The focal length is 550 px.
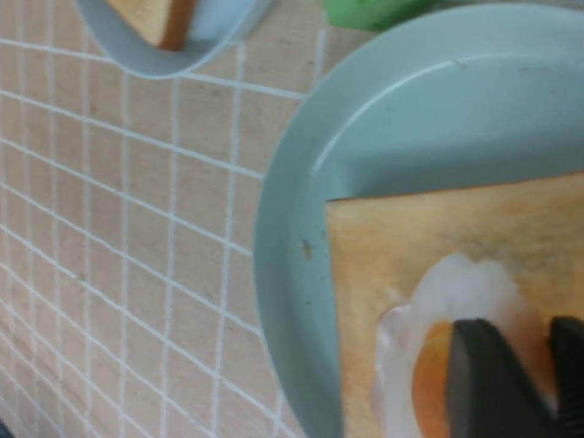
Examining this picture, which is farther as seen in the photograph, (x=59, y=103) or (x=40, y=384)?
(x=40, y=384)

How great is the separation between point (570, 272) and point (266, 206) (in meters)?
0.129

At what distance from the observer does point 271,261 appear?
0.250 metres

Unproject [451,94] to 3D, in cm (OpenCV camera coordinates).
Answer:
(5.2, -4.1, 18.3)

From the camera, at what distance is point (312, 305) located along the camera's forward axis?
24.8 centimetres

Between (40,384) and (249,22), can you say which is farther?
(40,384)

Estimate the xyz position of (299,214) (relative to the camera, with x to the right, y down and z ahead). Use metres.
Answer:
(0.003, -0.002, 0.245)

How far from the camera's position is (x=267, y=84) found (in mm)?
254

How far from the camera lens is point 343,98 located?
212mm

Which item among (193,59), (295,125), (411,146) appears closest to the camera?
(411,146)

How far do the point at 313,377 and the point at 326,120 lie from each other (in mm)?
114

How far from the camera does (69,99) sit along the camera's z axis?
0.391 metres

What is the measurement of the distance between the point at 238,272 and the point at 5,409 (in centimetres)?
44.5

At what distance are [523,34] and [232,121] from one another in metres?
0.150

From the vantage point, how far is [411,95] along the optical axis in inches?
7.59

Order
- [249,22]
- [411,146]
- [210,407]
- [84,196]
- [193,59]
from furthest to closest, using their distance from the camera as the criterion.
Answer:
[84,196], [210,407], [193,59], [249,22], [411,146]

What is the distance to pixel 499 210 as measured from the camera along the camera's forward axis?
0.538ft

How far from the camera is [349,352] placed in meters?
0.207

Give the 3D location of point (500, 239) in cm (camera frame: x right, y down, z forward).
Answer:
(6.2, 0.6, 16.4)

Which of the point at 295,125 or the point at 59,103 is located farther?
the point at 59,103

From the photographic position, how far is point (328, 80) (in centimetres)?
20.8

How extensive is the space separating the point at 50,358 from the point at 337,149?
0.377 m

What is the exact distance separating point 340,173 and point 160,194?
0.143 metres
